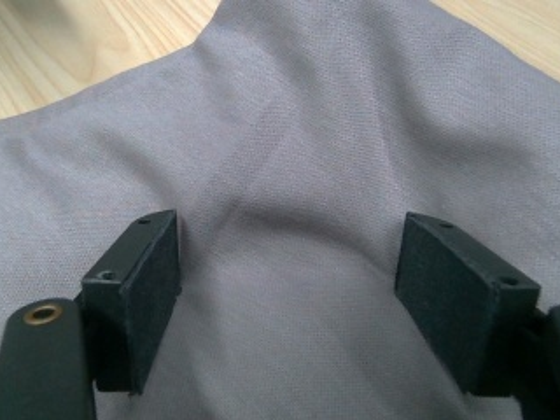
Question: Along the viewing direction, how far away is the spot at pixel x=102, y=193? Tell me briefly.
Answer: 9.4 cm.

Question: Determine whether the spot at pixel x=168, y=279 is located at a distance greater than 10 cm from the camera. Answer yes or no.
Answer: no

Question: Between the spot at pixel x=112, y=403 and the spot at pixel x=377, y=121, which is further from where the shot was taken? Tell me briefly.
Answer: The spot at pixel x=377, y=121, I'd say.

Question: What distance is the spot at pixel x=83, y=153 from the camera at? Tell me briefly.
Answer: About 9.9 cm from the camera.

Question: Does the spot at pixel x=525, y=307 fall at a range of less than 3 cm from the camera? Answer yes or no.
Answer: no

